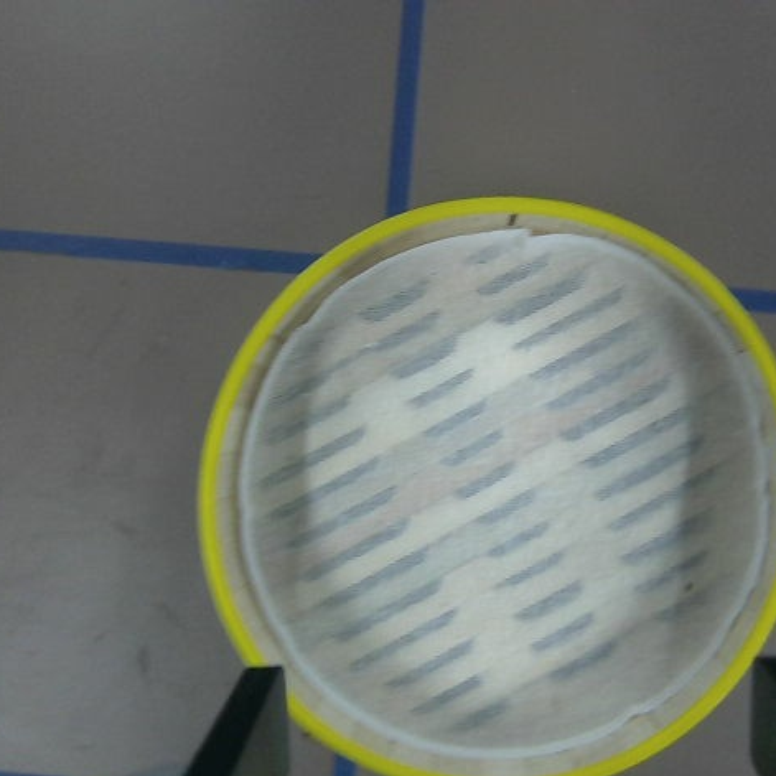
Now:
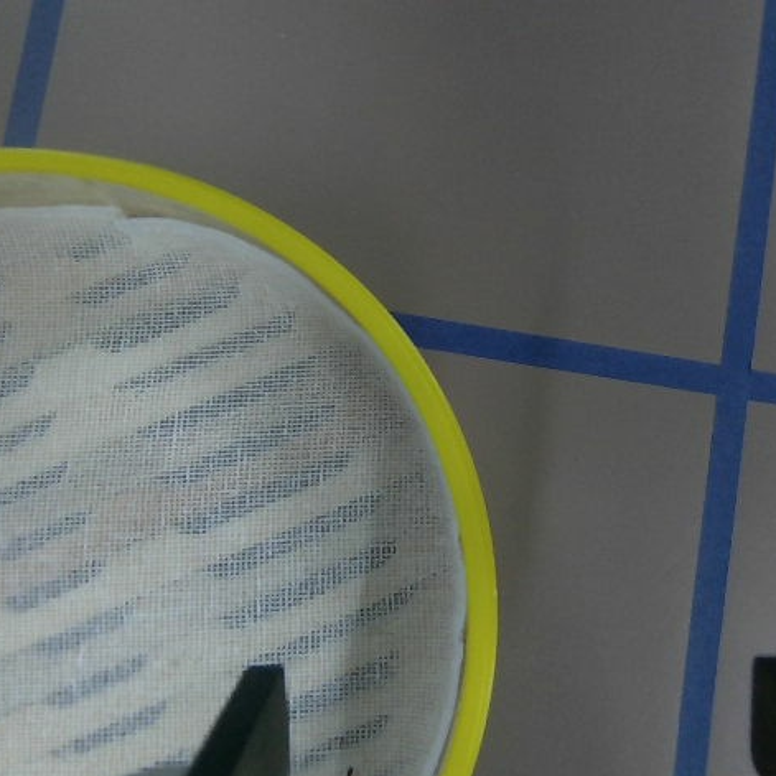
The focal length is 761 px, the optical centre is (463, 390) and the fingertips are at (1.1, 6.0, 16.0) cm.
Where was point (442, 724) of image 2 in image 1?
[757, 547]
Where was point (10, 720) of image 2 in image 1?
[467, 568]
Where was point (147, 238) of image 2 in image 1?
[538, 247]
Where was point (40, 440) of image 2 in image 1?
[467, 386]
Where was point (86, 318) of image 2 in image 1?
[489, 303]
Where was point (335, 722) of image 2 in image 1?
[675, 555]
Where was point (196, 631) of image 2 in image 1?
[582, 502]
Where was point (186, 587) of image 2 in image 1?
[573, 474]
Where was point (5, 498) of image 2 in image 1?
[449, 425]
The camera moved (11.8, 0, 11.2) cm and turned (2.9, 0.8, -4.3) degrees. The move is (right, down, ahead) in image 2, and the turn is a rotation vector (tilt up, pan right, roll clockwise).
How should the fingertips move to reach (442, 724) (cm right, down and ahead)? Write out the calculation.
Same point in image 1: (757, 547)
Lens distortion: small
Without the rotation = (757, 547) rotated by (-2.9, -0.8, 4.3) degrees = (734, 608)
Parallax in x = 734 - 442 = 292 px
Pixels from centre = 734 - 463 = 271 px
Depth = (focal length × move right - pixels from centre × move ahead) / parallax = (761 × 11.8 - 271 × 11.2) / 292 = (8979.8 - 3035.2) / 292 = 5944.6 / 292 = 20.4 cm
Right of the camera = (x - centre x) × depth / focal length = (442 - 463) × 20.4 / 761 = -0.6 cm
Down from the camera = (y - centre y) × depth / focal length = (724 - 390) × 20.4 / 761 = 9.0 cm
Offset = (right, down, depth) - fingertips = (-0.6, 9.0, 20.4) - (1.1, 6.0, 16.0) = (-1.7, 3.0, 4.4) cm
Between the fingers? no
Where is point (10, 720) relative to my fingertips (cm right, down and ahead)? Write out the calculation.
Same point in image 1: (467, 568)
Lens distortion: small
Without the rotation = (467, 568) rotated by (-2.9, -0.8, 4.3) degrees = (441, 609)
Parallax in x = 441 - 10 = 431 px
Pixels from centre = 441 - 463 = -22 px
Depth = (focal length × move right - pixels from centre × move ahead) / parallax = (761 × 11.8 - (-22) × 11.2) / 431 = (8979.8 - (-246.4)) / 431 = 9226.2 / 431 = 21.4 cm
Right of the camera = (x - centre x) × depth / focal length = (10 - 463) × 21.4 / 761 = -12.7 cm
Down from the camera = (y - centre y) × depth / focal length = (720 - 390) × 21.4 / 761 = 9.3 cm
Offset = (right, down, depth) - fingertips = (-12.7, 9.3, 21.4) - (1.1, 6.0, 16.0) = (-13.8, 3.3, 5.4) cm
Between the fingers? no
